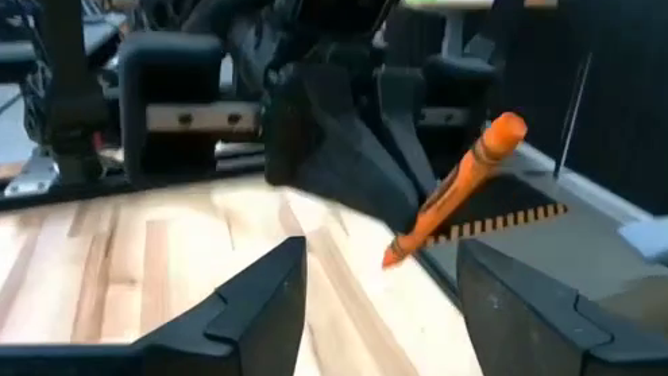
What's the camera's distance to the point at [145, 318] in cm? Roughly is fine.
40

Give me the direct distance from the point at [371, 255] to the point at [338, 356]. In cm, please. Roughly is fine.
14

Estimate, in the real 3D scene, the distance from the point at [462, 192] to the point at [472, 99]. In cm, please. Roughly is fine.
13

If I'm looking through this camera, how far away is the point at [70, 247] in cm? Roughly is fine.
50

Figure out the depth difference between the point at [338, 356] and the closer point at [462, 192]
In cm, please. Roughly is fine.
22

